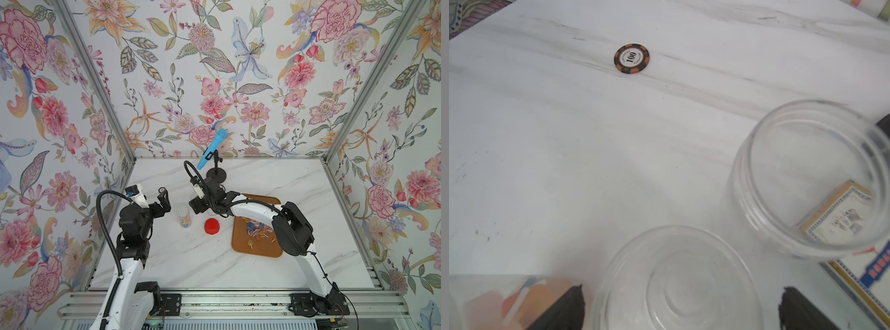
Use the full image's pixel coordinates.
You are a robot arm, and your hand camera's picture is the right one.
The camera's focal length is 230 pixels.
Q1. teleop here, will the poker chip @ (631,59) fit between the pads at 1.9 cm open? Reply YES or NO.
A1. NO

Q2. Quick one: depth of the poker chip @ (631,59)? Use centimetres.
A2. I'd estimate 25.4 cm.

